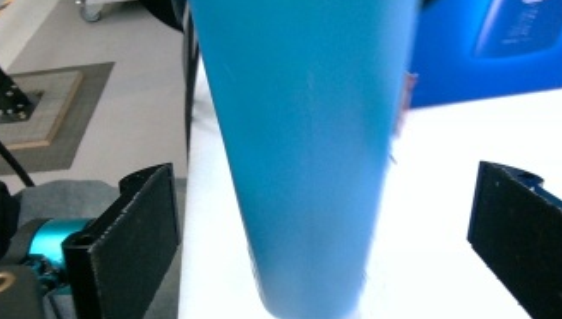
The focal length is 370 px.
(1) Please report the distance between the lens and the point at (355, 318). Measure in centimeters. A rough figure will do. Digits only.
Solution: 22
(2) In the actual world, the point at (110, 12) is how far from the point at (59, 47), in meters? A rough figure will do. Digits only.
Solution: 0.39
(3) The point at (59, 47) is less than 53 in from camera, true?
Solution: No.
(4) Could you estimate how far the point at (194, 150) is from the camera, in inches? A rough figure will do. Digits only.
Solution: 13
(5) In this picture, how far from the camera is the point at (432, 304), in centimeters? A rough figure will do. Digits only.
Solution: 22
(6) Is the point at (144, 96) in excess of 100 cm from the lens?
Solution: Yes.
